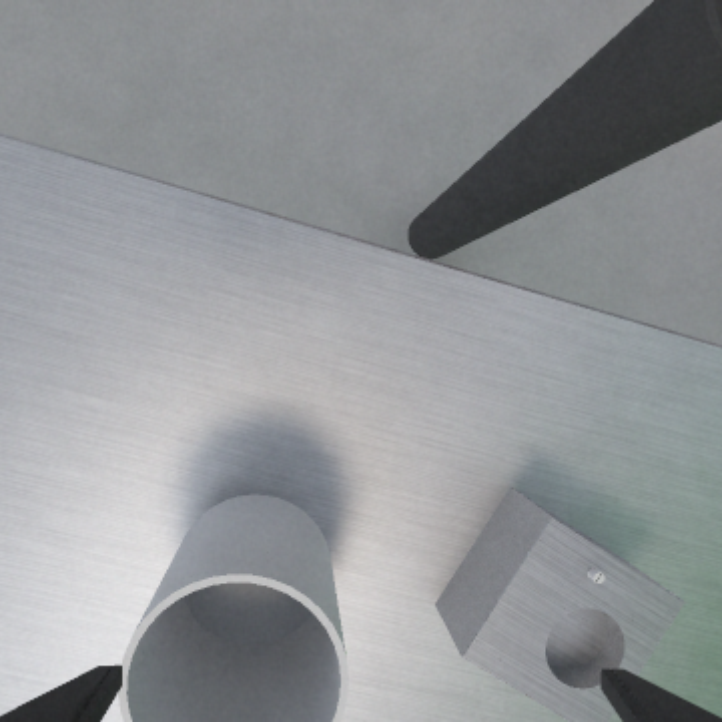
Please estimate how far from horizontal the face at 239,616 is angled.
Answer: Approx. 0°.
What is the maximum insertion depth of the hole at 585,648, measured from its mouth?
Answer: Approx. 1.8cm.
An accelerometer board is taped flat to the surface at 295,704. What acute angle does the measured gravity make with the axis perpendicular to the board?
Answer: Approx. 90°.
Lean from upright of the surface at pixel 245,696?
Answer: Approx. 0°.
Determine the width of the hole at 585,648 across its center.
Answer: Approx. 3.9cm.
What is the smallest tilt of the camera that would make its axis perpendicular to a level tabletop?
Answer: Approx. 7°.
